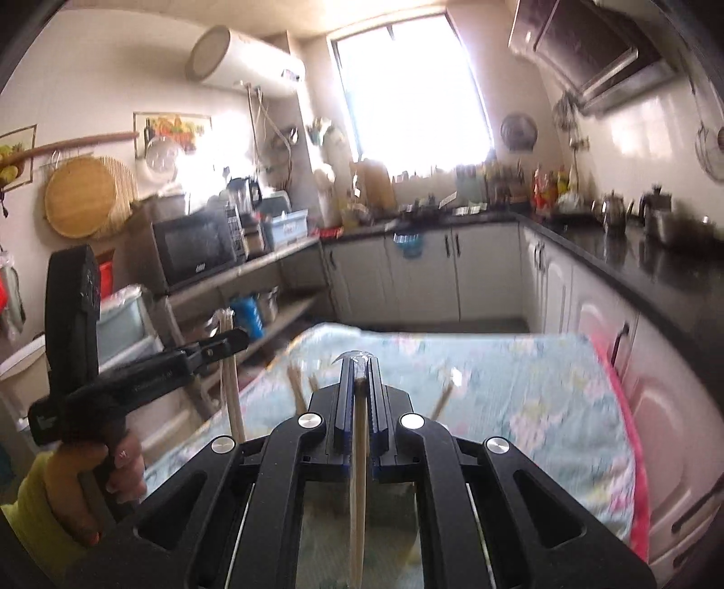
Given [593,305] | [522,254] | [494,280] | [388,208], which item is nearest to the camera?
[593,305]

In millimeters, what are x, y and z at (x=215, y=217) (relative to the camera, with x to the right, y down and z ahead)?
(-621, -348, 1047)

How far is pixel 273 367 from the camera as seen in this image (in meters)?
0.681

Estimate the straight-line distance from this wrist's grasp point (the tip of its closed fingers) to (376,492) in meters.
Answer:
0.178

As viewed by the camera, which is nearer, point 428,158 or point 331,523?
point 331,523

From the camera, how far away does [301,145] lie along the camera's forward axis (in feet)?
6.080

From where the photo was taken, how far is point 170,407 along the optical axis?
2.618ft

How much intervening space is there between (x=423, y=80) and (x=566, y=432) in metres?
2.442

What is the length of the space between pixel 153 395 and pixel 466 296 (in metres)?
1.698

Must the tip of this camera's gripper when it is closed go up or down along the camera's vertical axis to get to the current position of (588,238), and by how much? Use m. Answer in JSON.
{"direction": "up", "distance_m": 0.218}

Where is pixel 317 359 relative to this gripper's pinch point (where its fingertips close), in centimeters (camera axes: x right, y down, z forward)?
(-10.6, 11.7, 54.8)

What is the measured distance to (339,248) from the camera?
1797 mm

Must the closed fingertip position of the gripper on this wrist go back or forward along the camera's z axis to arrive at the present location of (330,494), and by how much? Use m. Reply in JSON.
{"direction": "forward", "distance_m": 0.135}

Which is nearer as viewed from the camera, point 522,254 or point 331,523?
point 331,523

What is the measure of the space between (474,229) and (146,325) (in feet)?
5.391

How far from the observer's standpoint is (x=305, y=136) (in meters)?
1.822

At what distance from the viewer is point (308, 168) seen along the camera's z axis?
75.15 inches

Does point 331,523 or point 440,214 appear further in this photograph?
point 440,214

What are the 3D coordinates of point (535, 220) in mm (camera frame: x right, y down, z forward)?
(761, -335, 998)

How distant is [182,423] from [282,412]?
657mm

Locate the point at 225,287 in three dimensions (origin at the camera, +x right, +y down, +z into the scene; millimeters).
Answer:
(-788, -66, 1500)

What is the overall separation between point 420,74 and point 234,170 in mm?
1665

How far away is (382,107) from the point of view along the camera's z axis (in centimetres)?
192.6

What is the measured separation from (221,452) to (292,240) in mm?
1654

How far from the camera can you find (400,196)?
206.9 cm

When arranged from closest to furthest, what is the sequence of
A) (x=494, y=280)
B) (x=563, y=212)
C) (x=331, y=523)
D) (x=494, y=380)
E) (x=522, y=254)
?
(x=331, y=523)
(x=494, y=380)
(x=563, y=212)
(x=522, y=254)
(x=494, y=280)

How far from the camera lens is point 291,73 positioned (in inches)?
57.14
